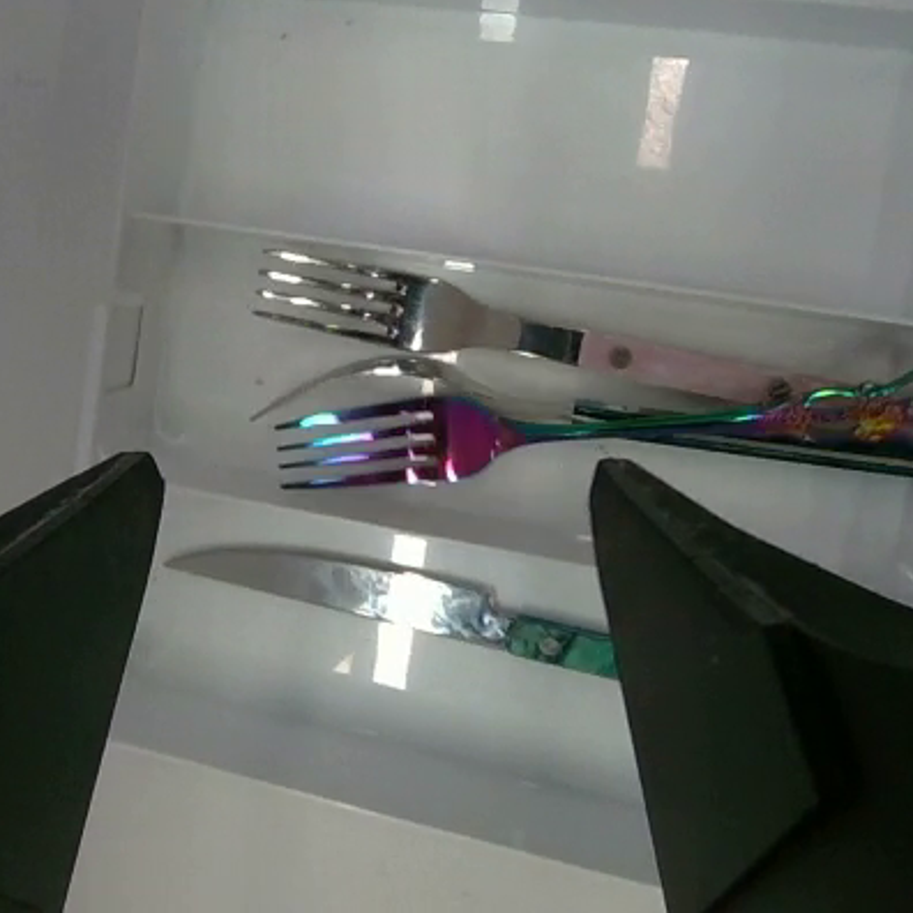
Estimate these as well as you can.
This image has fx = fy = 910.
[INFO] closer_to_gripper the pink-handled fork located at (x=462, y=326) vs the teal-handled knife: the pink-handled fork
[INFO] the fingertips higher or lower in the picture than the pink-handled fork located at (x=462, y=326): lower
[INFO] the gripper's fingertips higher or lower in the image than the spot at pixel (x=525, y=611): higher
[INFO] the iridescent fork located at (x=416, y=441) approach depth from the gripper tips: 8.1 centimetres
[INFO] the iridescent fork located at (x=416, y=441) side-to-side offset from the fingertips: right by 0.8 centimetres
